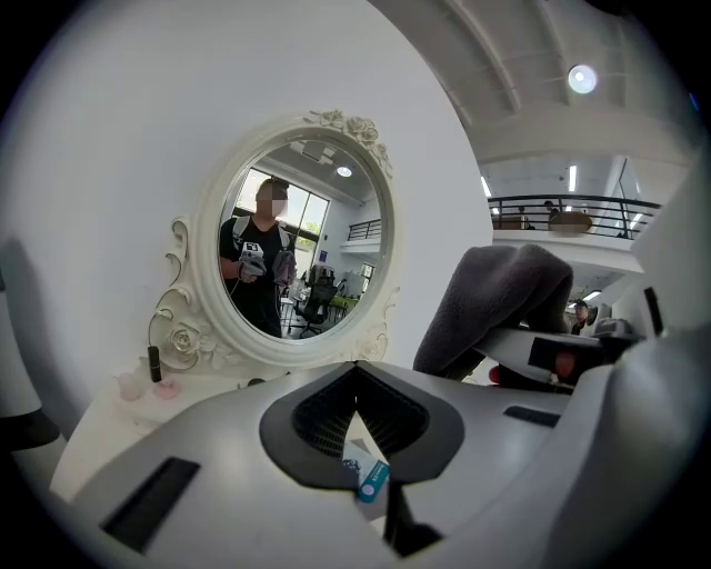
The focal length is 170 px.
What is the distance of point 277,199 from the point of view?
335 millimetres

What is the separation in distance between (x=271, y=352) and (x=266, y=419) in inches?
13.44

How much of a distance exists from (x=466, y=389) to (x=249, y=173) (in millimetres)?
447

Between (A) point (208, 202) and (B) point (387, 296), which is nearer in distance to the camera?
(A) point (208, 202)

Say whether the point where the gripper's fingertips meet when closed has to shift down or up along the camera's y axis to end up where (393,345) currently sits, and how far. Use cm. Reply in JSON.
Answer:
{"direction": "down", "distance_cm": 17.9}

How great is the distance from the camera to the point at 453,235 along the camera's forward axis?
2.536ft

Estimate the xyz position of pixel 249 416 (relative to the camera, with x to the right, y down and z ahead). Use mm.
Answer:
(-41, 52, 48)

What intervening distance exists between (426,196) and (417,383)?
2.246 ft

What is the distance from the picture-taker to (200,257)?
240 millimetres

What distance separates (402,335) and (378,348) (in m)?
0.127

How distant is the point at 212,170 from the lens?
22.2 cm

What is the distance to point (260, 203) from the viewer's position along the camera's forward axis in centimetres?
31.4

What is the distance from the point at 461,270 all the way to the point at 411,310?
54.3 centimetres

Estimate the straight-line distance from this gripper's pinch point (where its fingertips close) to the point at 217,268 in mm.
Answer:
325

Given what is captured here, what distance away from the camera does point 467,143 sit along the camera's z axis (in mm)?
885

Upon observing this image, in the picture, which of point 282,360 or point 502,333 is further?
point 282,360

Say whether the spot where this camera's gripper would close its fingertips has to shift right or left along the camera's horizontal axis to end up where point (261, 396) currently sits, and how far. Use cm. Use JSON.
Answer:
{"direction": "left", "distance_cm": 5.1}

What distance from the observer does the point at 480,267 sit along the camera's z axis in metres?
0.102

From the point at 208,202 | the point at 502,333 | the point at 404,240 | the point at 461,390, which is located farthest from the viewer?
the point at 404,240

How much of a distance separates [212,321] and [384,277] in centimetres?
45.5

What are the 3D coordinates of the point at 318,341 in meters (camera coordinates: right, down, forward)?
(-0.094, 0.155, 0.420)

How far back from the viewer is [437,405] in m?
0.056

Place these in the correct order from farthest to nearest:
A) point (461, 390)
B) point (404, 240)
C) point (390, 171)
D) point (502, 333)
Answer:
point (404, 240)
point (390, 171)
point (502, 333)
point (461, 390)

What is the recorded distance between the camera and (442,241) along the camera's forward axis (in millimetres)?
700

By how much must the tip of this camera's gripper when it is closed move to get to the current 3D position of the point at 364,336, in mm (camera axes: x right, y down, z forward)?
(26, 114, 396)

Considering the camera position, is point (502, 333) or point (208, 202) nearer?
point (502, 333)

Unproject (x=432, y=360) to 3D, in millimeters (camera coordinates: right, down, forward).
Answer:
(58, 57, 110)
